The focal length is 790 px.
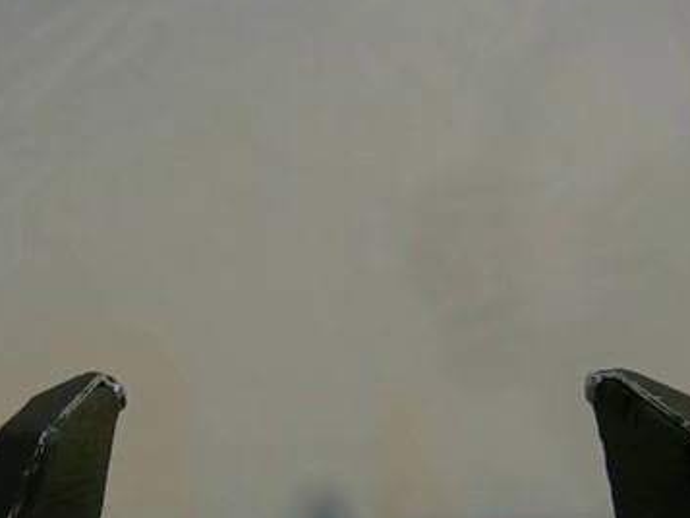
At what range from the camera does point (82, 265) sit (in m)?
0.222

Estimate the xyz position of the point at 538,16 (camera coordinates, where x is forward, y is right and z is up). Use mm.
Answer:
(281, 66, 83)

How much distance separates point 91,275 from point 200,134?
0.060 meters

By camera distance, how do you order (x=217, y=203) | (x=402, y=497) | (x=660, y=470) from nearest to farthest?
(x=660, y=470), (x=402, y=497), (x=217, y=203)

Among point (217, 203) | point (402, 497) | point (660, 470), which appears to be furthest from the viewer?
point (217, 203)

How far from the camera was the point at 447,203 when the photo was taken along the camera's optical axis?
0.764 feet

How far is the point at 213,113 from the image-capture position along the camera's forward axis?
0.258m

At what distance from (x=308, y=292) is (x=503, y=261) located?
2.14 inches

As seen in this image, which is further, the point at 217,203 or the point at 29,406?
the point at 217,203

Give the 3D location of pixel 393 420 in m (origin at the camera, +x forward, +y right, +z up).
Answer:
(0.196, 0.012, -0.040)

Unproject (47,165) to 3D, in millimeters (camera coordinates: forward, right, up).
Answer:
(246, -94, 29)

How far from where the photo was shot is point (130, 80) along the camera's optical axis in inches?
10.58

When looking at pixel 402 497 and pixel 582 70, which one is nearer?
pixel 402 497

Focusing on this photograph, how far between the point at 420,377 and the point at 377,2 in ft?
0.488

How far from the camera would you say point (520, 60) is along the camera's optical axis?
0.878 feet

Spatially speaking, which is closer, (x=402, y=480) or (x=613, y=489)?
(x=613, y=489)

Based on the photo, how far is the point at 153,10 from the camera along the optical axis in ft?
0.956

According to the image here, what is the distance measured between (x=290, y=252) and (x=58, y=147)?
0.286ft

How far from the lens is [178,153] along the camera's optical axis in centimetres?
24.8

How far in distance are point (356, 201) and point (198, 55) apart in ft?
0.285

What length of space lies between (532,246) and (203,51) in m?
0.133

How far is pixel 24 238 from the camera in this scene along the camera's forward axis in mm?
228

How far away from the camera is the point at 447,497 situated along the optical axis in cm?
18.8
